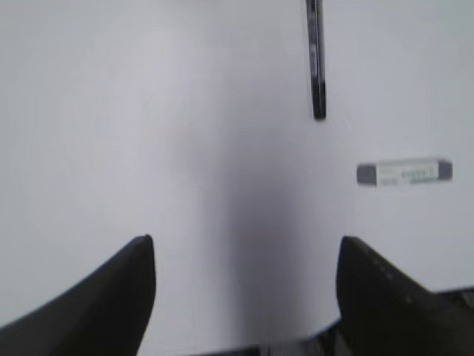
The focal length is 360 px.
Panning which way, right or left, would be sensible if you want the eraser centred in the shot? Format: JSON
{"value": "right"}

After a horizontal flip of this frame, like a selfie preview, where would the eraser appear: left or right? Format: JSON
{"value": "left"}

